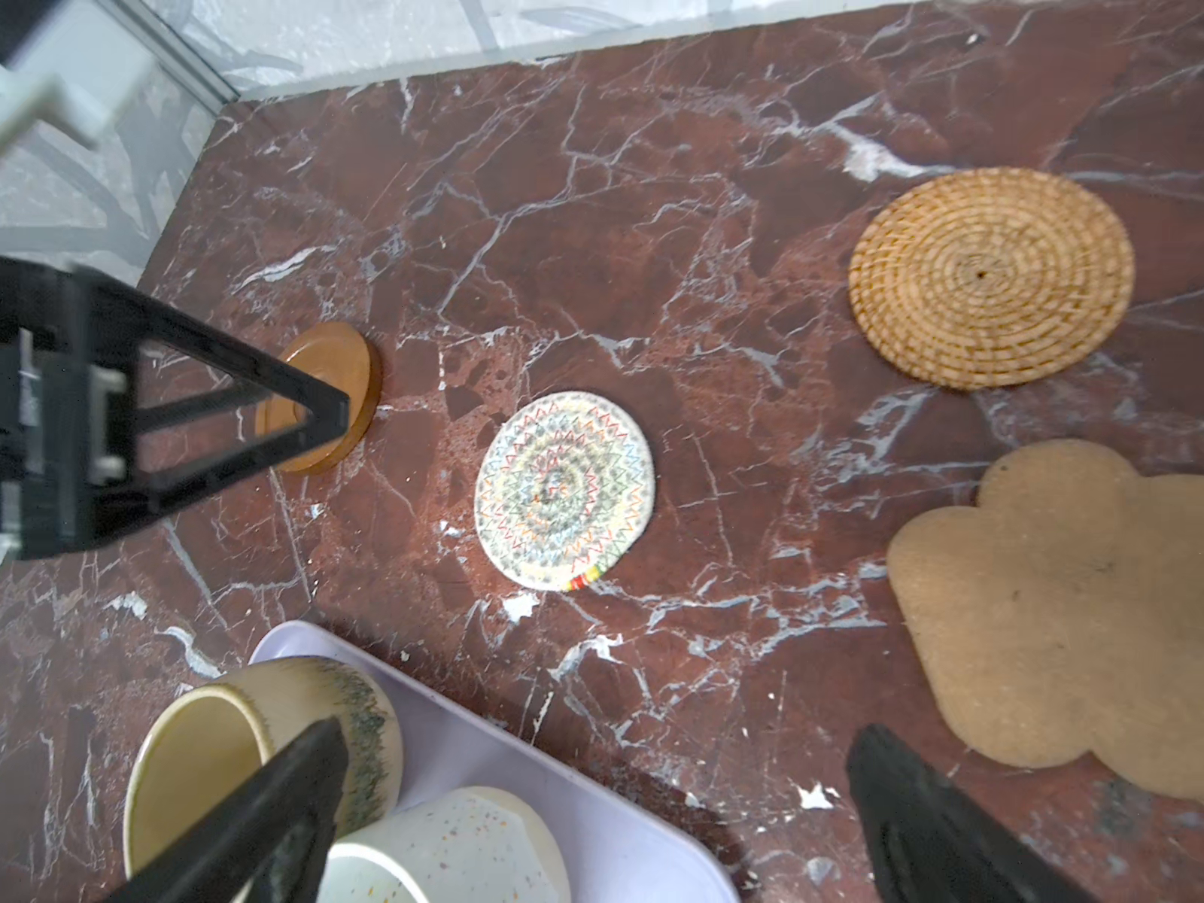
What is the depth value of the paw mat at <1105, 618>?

18.6 cm

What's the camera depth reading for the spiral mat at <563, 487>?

28.2 cm

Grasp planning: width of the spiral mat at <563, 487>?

10.8 cm

